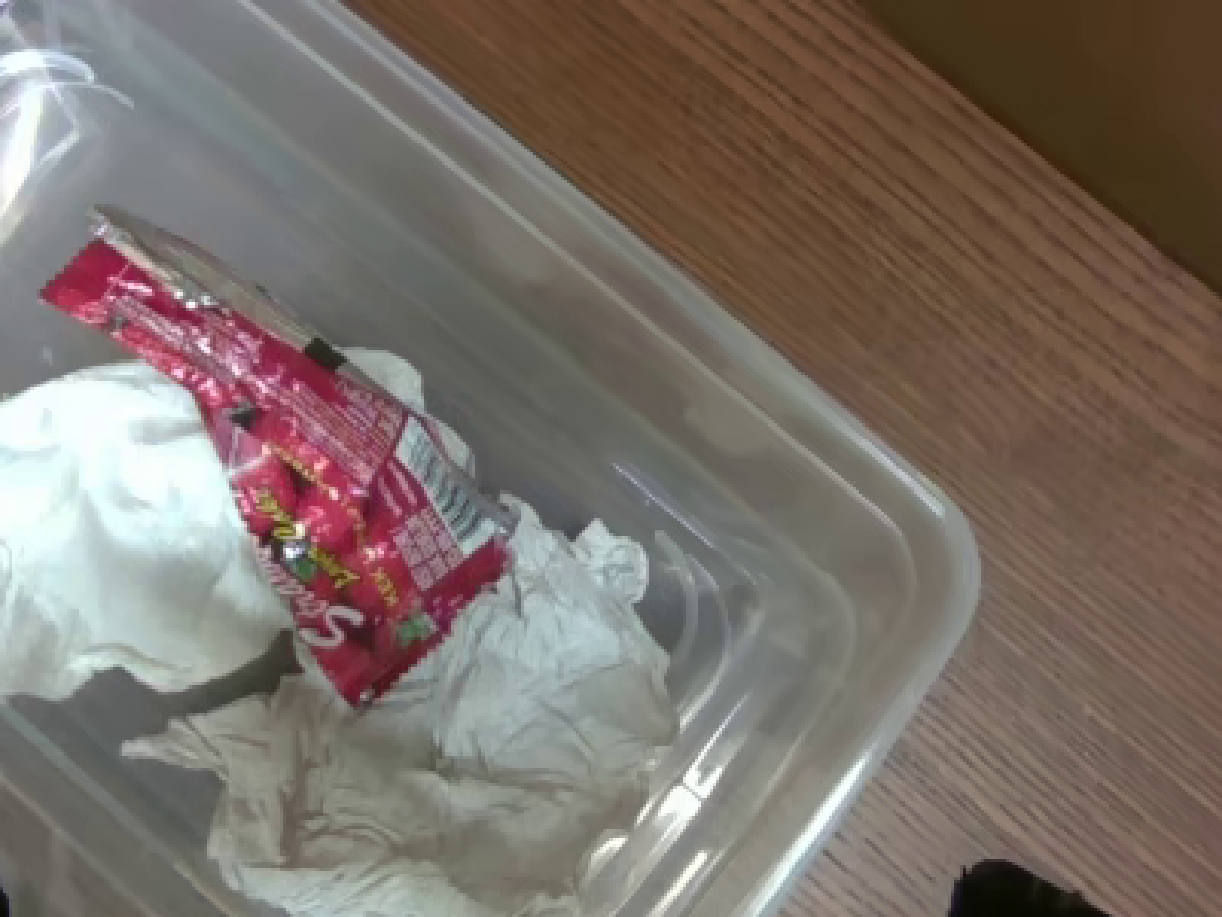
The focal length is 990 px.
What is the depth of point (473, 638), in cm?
26.2
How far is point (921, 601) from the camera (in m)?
0.19
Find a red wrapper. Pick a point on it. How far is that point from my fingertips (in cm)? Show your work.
Where the fingertips would meet: pixel (468, 902), depth ≈ 9.5 cm
Red wrapper: pixel (376, 528), depth ≈ 24.8 cm
Forward = object depth − fingertip depth = 24.8 − 9.5 = 15.3 cm
Right of the fingertips ≈ -2.5 cm
Down from the fingertips ≈ -4.0 cm
Total distance = √(forward² + right² + down²) = √(15.3² + (-2.5)² + (-4.0)²) = 16.0 cm
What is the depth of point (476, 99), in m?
0.30
